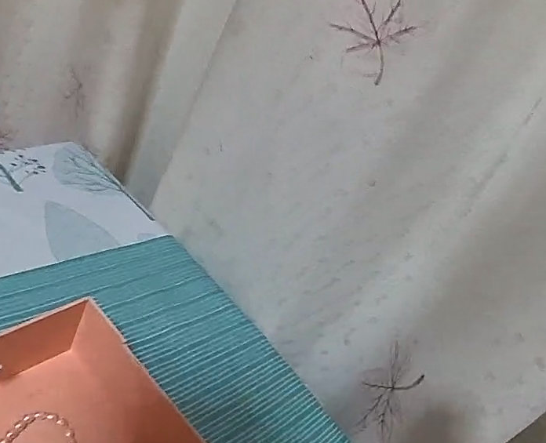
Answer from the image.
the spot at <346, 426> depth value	35.5cm
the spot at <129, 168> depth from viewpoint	49.6cm
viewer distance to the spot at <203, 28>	40.8cm
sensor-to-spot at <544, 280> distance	26.4cm
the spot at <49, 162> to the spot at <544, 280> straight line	41.0cm
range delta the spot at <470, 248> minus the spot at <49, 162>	-12.1cm
